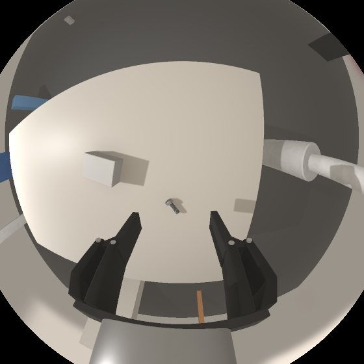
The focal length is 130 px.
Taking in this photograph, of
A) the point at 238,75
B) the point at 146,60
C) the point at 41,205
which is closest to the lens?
the point at 238,75

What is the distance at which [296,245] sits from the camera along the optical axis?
61.21 inches

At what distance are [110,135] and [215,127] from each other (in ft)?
0.58

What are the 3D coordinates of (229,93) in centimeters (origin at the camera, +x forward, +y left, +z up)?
(17.5, -8.0, 14.7)

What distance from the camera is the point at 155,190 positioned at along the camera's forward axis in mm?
224

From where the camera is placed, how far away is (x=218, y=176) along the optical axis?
0.712 feet

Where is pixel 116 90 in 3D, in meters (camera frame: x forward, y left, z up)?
(0.171, 0.114, 0.160)

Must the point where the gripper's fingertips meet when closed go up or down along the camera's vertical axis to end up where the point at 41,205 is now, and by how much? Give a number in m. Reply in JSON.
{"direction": "down", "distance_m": 0.032}

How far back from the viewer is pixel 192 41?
2.536 ft

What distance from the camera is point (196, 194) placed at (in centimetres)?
22.7

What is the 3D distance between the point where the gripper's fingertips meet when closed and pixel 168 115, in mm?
155

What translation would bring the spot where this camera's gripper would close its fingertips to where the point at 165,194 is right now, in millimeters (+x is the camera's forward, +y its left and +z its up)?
(86, 21, 22)

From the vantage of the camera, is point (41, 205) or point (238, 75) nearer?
point (238, 75)

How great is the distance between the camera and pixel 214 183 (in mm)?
220

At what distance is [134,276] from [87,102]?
0.46 meters

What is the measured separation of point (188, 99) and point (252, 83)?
0.413ft

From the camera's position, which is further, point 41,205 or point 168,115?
point 41,205

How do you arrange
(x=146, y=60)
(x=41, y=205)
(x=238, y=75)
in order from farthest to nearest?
(x=146, y=60)
(x=41, y=205)
(x=238, y=75)

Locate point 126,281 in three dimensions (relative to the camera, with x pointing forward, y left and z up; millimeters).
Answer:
(1339, 766, -1366)

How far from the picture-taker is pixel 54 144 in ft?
0.64

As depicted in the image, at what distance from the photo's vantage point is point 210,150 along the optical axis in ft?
0.67

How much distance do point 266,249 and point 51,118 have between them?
236.1cm

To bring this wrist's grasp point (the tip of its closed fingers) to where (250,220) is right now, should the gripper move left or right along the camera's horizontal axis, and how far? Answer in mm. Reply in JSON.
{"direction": "right", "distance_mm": 154}

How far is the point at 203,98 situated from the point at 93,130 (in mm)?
200

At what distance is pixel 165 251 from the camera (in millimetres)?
267

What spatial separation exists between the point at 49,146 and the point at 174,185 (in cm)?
32.6

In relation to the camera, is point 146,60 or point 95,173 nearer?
point 95,173
